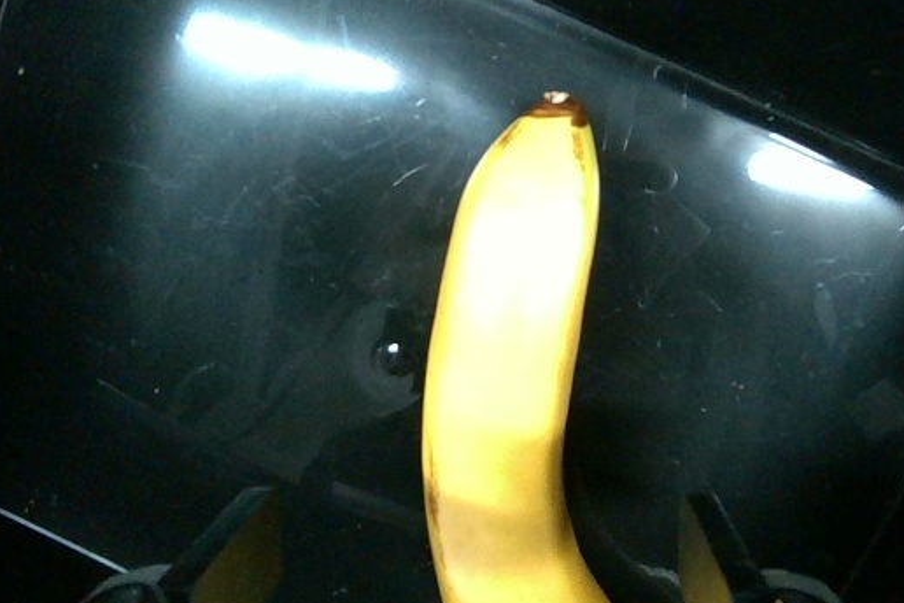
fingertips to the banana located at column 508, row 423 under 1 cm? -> nope
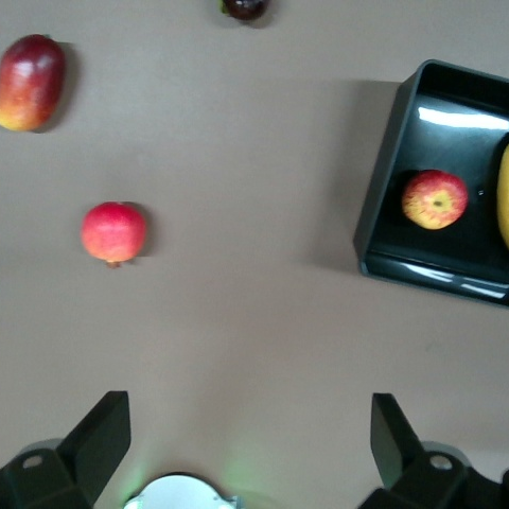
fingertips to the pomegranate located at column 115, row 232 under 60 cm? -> yep
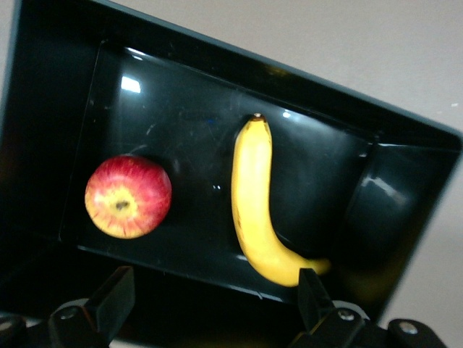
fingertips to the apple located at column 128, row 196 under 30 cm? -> yep
